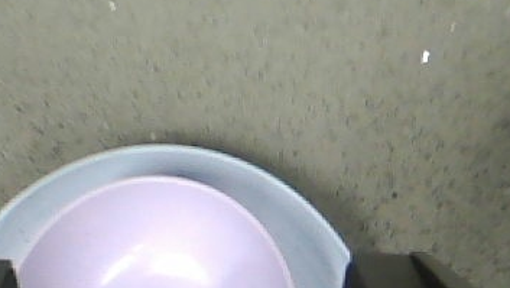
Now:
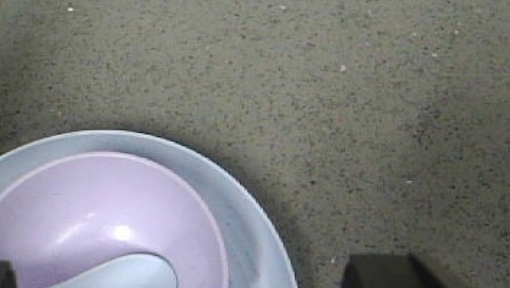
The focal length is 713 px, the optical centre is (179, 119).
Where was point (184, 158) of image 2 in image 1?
[244, 176]
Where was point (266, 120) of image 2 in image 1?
[337, 123]
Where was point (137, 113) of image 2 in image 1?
[191, 121]
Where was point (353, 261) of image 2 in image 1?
on the gripper
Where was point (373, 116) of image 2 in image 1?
[463, 113]
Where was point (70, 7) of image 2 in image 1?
[111, 3]
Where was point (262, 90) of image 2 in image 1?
[330, 88]
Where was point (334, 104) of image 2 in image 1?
[416, 101]
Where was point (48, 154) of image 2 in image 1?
[93, 177]
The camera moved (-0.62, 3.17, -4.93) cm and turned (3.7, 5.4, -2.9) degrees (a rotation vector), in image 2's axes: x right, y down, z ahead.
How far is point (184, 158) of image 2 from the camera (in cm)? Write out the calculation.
Match in image 1: (244, 176)
Lens distortion: small
Corrected for the turn = (244, 176) rotated by (-3.7, -5.4, 2.9) degrees = (173, 224)
Shift in y = 224 − 158 = 66 px
Pixels from centre = 224 − 119 = 105 px
Depth = (focal length × move down − pixels from centre × move ahead) / shift = (713 × 3.17 − 105 × (-4.93)) / 66 = (2260.21 − (-517.65)) / 66 = 2777.86 / 66 = 42.1 cm
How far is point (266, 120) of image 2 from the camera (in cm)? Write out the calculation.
Match in image 1: (337, 123)
Lens distortion: small
Corrected for the turn = (337, 123) rotated by (-3.7, -5.4, 2.9) degrees = (267, 175)
Shift in y = 175 − 120 = 55 px
Pixels from centre = 175 − 119 = 56 px
Depth = (focal length × move down − pixels from centre × move ahead) / shift = (713 × 3.17 − 56 × (-4.93)) / 55 = (2260.21 − (-276.08)) / 55 = 2536.29 / 55 = 46.1 cm
